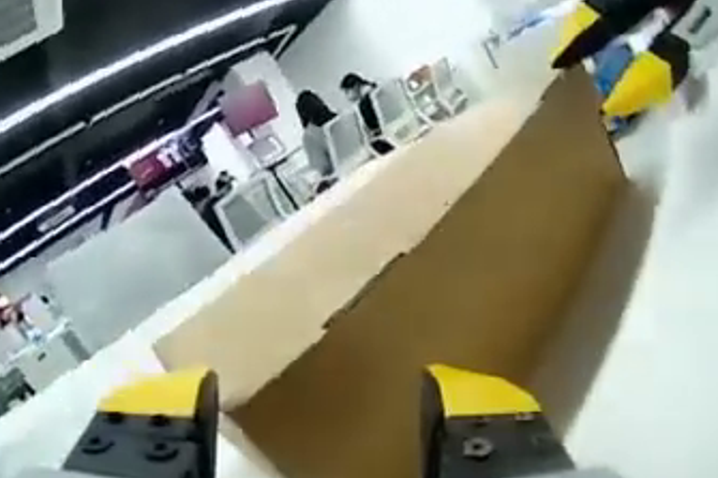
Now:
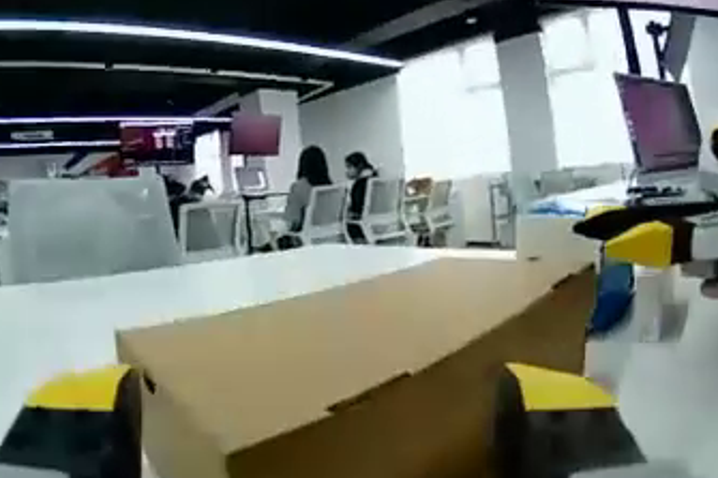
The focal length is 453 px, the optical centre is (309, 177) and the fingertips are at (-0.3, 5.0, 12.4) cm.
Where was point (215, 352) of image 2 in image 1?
[228, 319]
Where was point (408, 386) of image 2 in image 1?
[411, 262]
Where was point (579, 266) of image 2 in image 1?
[555, 74]
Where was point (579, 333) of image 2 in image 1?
[601, 137]
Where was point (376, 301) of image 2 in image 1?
[371, 197]
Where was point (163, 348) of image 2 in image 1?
[195, 339]
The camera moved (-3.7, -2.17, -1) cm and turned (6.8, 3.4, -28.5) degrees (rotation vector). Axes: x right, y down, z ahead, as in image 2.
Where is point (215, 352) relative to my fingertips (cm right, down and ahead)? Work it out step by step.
In image 1: (228, 319)
Lens distortion: small
Corrected for the turn = (228, 319) rotated by (-6.8, -3.4, 28.5) degrees = (122, 314)
Disparity in x = 122 - 215 = -93 px
Pixels from centre = 122 - 309 = -187 px
Depth = (focal length * move right - pixels from centre * move ahead) / disparity = (453 * (-3.7) - (-187) * (-1)) / (-93) = (-1676.1 - 187) / (-93) = -1863.1 / (-93) = 20.0 cm
Right of the camera: about -4.5 cm
Down from the camera: about 8.3 cm
Offset = (right, down, depth) - fingertips = (-4.5, 8.3, 20.0) - (-0.3, 5.0, 12.4) = (-4.2, 3.3, 7.6) cm
Between the fingers? no
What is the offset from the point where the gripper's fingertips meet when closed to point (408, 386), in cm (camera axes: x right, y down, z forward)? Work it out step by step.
In image 1: (411, 262)
Lens distortion: too large to triangulate
Depth: about 16.1 cm
Right of the camera: about 3.9 cm
Down from the camera: about 8.2 cm
Offset = (right, down, depth) - fingertips = (3.9, 8.2, 16.1) - (-0.3, 5.0, 12.4) = (4.2, 3.2, 3.7) cm
Between the fingers? no
